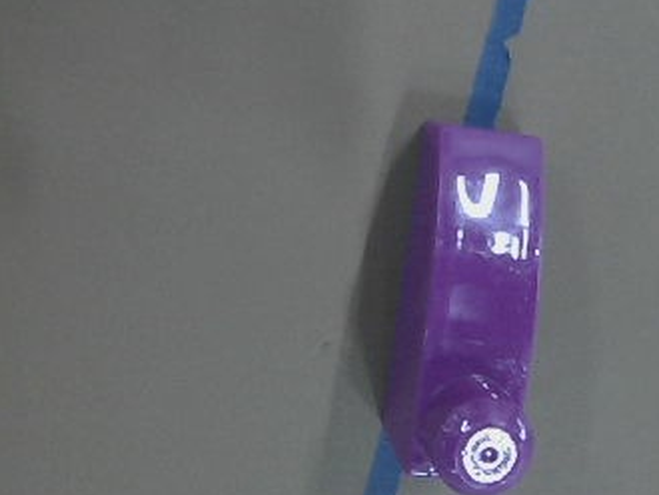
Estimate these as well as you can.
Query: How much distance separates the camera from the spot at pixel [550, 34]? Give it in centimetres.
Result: 27 centimetres.
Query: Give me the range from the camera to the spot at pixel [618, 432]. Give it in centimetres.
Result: 30 centimetres.
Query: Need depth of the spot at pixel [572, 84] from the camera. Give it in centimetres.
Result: 27 centimetres.
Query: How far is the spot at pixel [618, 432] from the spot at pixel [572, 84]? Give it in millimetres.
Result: 113 millimetres.
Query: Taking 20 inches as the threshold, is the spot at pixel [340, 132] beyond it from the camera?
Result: No.
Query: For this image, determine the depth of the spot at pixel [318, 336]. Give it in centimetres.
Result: 28 centimetres.
